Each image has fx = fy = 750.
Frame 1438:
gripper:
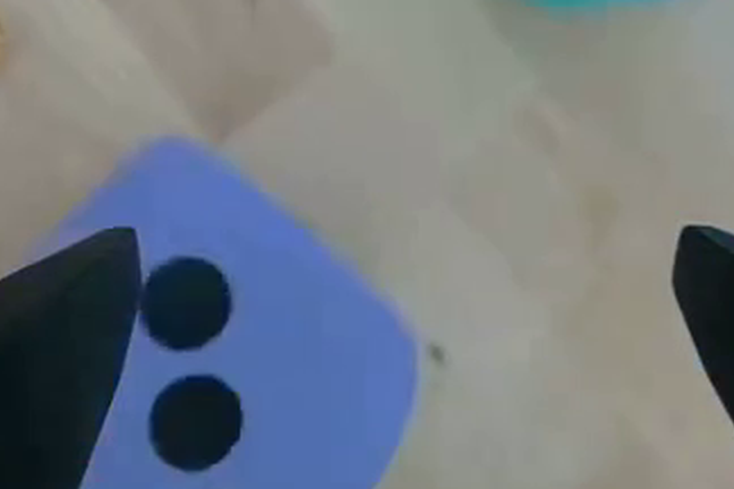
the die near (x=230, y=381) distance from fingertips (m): 0.05
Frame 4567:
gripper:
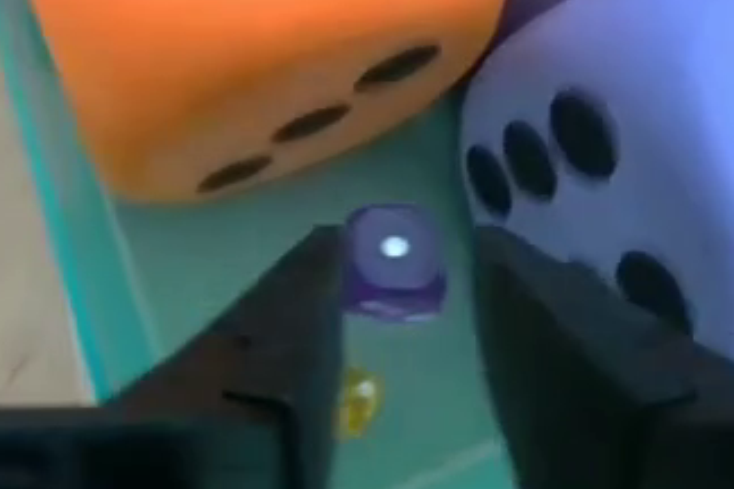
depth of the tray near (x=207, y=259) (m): 0.17
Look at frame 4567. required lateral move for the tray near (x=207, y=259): left
